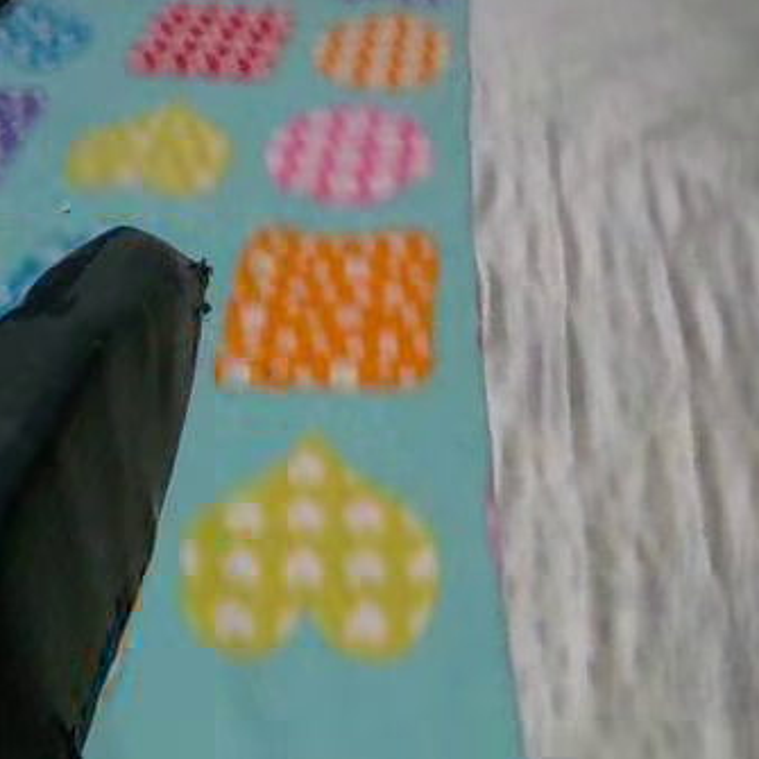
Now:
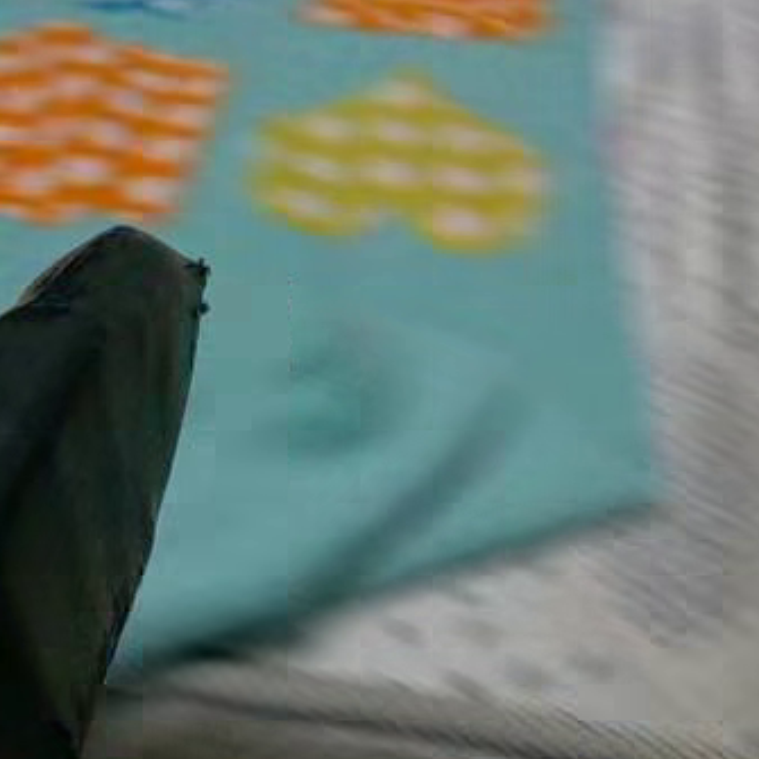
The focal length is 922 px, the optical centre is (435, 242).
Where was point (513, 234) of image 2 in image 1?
[414, 632]
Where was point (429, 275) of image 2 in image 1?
[344, 692]
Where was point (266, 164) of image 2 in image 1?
[192, 571]
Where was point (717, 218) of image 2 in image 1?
[588, 584]
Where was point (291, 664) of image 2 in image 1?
out of view
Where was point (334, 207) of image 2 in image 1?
[256, 619]
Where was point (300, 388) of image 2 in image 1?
out of view
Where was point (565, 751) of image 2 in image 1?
out of view
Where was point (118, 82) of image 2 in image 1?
hidden
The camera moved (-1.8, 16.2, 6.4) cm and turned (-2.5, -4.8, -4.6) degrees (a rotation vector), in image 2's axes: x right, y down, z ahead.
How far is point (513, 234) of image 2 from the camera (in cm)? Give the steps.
Same point in image 1: (414, 632)
Lens distortion: small
With the camera's turn undone = (414, 632) rotated by (2.5, 4.8, 4.6) degrees = (462, 586)
Parallax in y = 586 − 234 = 352 px
Pixels from centre = 586 − 242 = 344 px
Depth = (focal length × move down − pixels from centre × move ahead) ÷ parallax = (922 × 16.2 − 344 × 6.4) ÷ 352 = (14936.4 − 2201.6) ÷ 352 = 12734.8 ÷ 352 = 36.2 cm
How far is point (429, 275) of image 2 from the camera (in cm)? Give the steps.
Same point in image 1: (344, 692)
Lens distortion: small
With the camera's turn undone = (344, 692) rotated by (2.5, 4.8, 4.6) degrees = (389, 635)
Parallax in y = 635 − 275 = 360 px
Pixels from centre = 635 − 242 = 393 px
Depth = (focal length × move down − pixels from centre × move ahead) ÷ parallax = (922 × 16.2 − 393 × 6.4) ÷ 360 = (14936.4 − 2515.2) ÷ 360 = 12421.2 ÷ 360 = 34.5 cm
